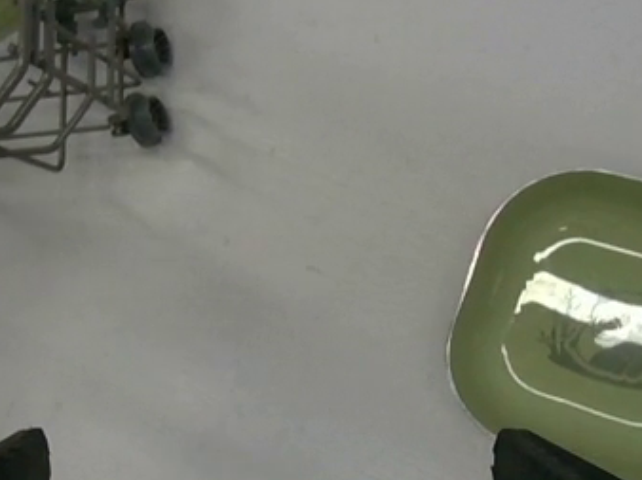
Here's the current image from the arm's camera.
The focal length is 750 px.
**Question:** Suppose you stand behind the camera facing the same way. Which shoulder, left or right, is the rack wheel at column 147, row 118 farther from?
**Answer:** Right.

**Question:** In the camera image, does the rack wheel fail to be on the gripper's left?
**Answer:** No.

